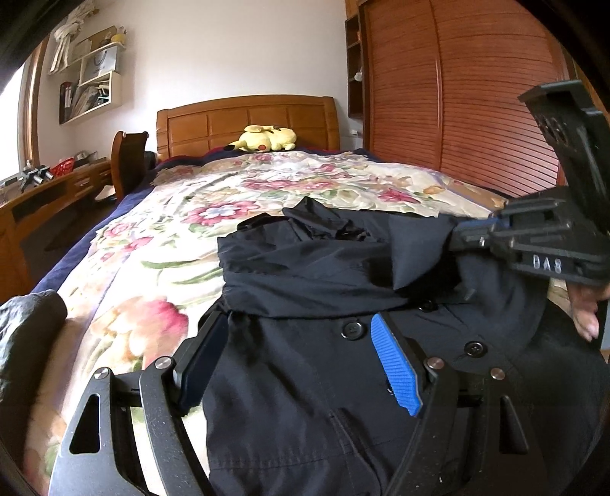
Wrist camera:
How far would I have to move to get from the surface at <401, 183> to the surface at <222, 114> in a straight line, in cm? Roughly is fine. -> 135 centimeters
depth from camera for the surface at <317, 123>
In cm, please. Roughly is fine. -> 163 centimeters
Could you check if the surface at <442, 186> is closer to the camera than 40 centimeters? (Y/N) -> N
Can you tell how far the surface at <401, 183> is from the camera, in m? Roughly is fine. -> 0.79 meters
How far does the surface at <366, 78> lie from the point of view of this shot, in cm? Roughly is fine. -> 126 centimeters
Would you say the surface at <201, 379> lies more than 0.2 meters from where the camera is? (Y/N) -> N
